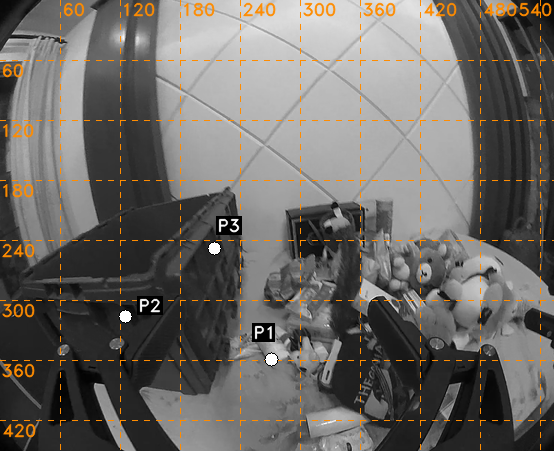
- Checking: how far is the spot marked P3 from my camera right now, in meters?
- About 0.385 m
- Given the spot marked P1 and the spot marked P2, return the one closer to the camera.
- The spot marked P2
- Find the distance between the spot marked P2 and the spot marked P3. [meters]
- About 0.202 m
